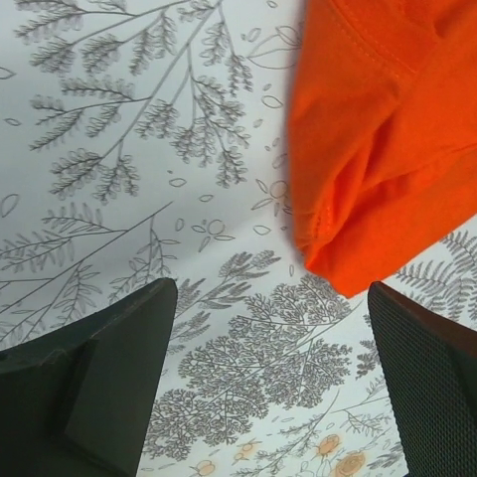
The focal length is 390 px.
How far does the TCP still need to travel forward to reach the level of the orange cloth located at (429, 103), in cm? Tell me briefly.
About 8.5 centimeters.
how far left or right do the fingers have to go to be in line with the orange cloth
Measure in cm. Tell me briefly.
Should be 7.5 centimeters right.
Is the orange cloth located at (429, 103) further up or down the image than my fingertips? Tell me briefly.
In the image, the orange cloth located at (429, 103) appears further up.
